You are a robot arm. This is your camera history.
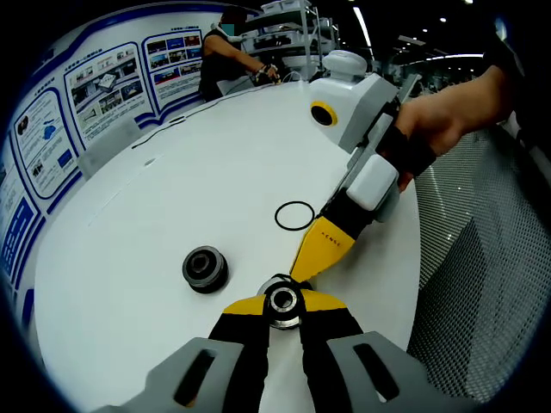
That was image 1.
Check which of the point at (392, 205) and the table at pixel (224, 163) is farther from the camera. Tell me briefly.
My answer is the table at pixel (224, 163).
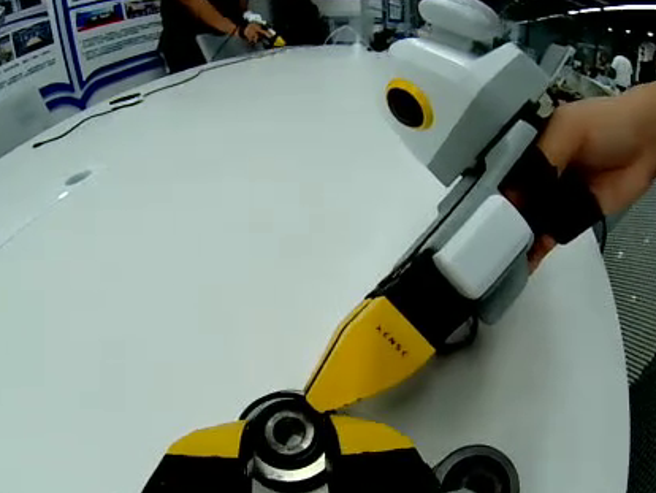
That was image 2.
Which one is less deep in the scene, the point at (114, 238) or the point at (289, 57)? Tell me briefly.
Pretty sure it's the point at (114, 238).
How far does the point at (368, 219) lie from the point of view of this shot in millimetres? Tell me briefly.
I'd estimate 263mm.
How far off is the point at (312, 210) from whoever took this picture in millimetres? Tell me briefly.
It's 273mm away.
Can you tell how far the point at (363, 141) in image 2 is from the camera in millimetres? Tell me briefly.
Its depth is about 393mm.
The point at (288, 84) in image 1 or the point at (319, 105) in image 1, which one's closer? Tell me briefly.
The point at (319, 105) in image 1 is closest.
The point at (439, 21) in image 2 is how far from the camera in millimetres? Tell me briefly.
About 123mm.
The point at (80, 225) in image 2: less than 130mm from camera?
No.
